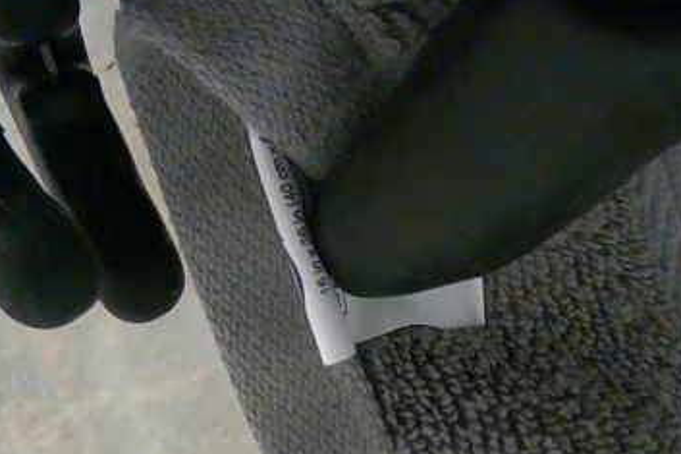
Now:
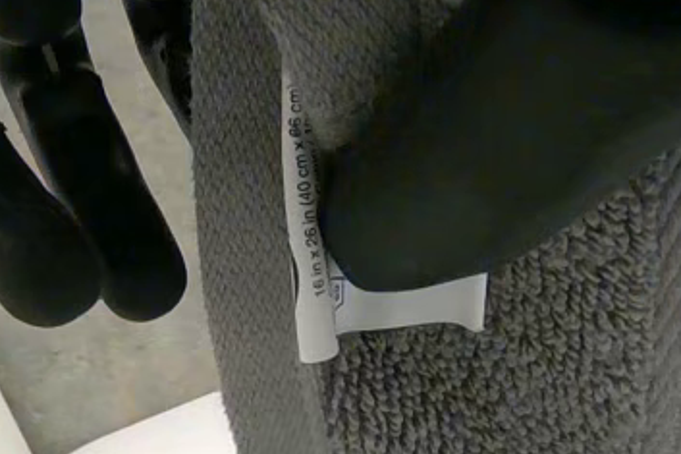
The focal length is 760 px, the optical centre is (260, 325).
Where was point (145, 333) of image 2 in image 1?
out of view
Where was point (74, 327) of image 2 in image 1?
out of view
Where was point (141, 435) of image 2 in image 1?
out of view
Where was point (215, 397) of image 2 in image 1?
out of view
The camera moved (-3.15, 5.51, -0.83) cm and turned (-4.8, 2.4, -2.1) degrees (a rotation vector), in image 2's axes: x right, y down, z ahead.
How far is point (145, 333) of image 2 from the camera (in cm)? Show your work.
Same point in image 1: out of view, so can't triangulate
Depth by eye ~ 60.6 cm
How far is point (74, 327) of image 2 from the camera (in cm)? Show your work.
Same point in image 1: out of view, so can't triangulate
Depth by eye ~ 60.4 cm
